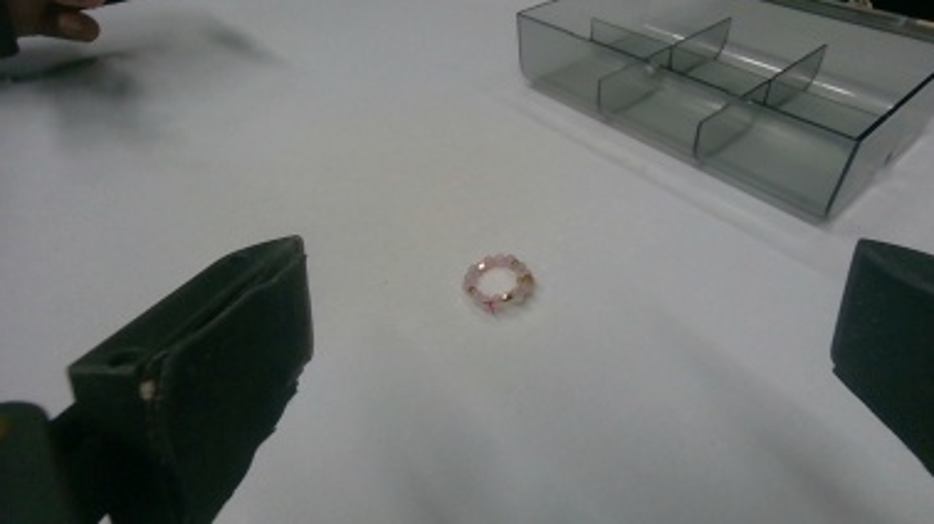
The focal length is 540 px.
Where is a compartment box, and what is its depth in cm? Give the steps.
Pixel: (779, 85)
Edges: (525, 12), (916, 137)
Apparent size = √((916 − 525)² + (137 − 12)²) = 410 px
Real size ≈ 20.1 cm
Depth = focal length × real size ÷ apparent size = 540 × 20.1 ÷ 410 = 26.5 cm
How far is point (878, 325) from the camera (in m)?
0.078
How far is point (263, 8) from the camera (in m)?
0.443
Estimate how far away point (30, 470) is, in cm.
4.7
